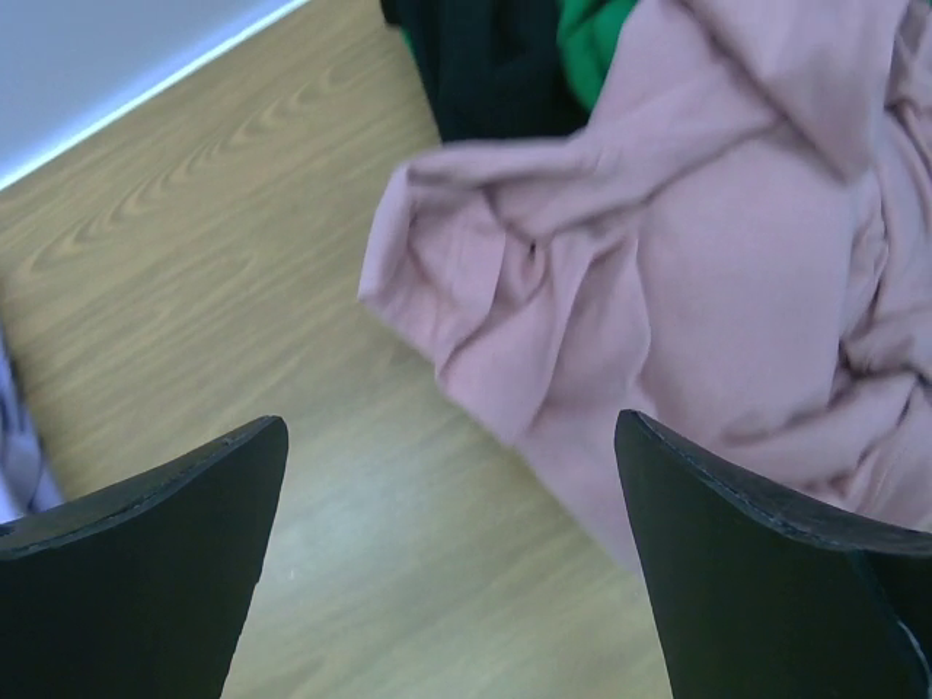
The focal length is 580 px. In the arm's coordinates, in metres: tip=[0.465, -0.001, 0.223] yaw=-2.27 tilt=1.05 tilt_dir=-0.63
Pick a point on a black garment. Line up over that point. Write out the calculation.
Black garment: at (481, 58)
Where the gripper would land: (490, 438)
Gap right in the picture ≈ 0.002 m
Gap up in the picture ≈ 0.167 m
Picture right, in the arm's axes = (cos(yaw), sin(yaw)) = (cos(-2.27), sin(-2.27)) = (-0.644, -0.765)
Picture up, in the arm's axes = (-sin(yaw), cos(yaw)) = (0.765, -0.644)
Move = gap right × picture right + gap up × picture up = 0.002 × (-0.644, -0.765) + 0.167 × (0.765, -0.644) = (0.126, -0.109) m
Target = tip + move = (0.465, -0.001) + (0.126, -0.109) = (0.591, -0.110) m
Length of the move = √(0.126² + (-0.109)²) = 0.167 m
Lined up before moving (within 0.02 m)? 0.167 ≥ 0.02, so no
